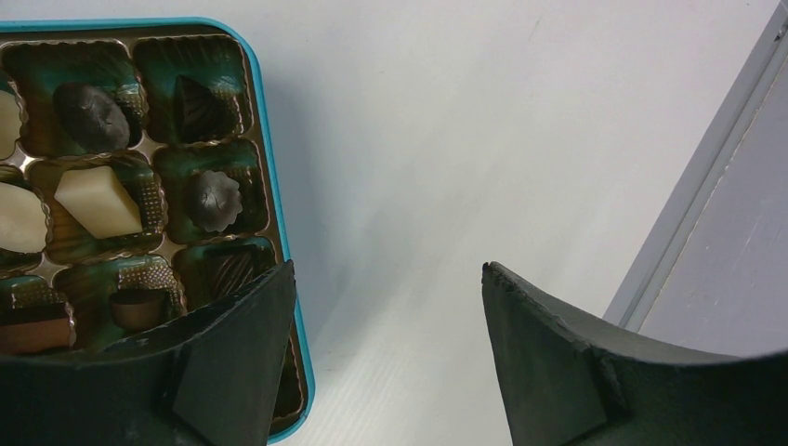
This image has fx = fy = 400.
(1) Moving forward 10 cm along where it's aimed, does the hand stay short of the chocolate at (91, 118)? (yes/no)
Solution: no
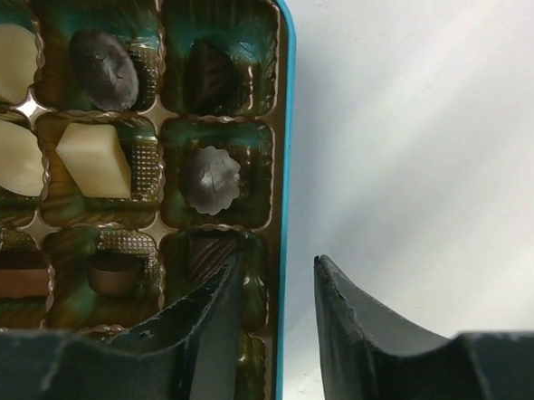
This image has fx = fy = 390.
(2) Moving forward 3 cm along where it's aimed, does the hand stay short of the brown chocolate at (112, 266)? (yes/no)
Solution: no
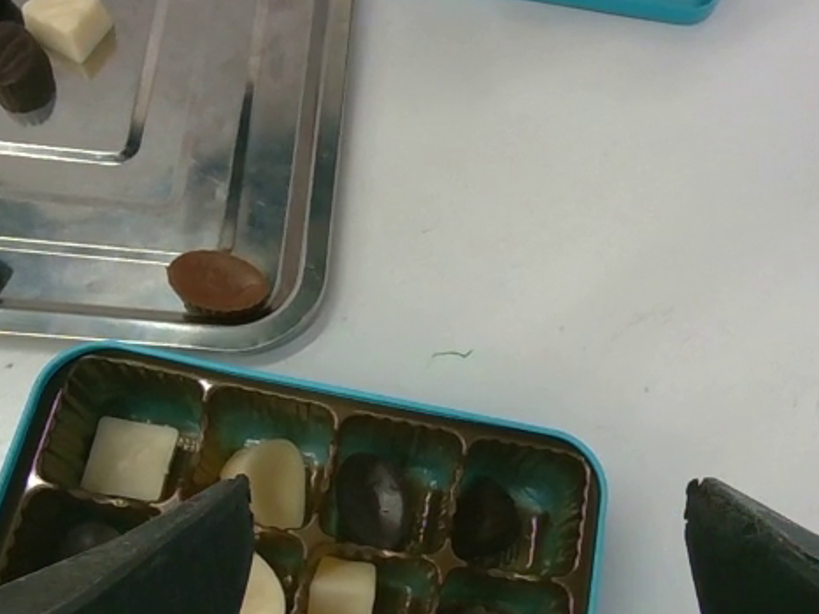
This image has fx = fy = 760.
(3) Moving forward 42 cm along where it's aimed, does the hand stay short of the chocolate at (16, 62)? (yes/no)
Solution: no
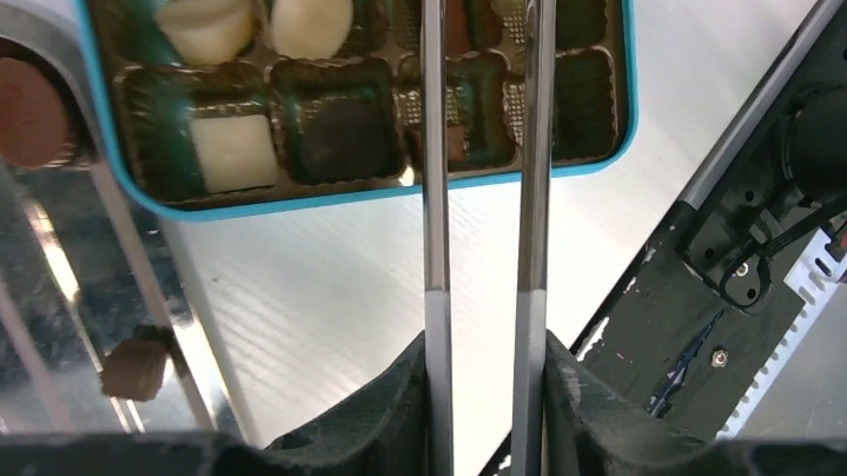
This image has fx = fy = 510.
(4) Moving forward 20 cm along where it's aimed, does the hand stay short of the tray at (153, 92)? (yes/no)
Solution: no
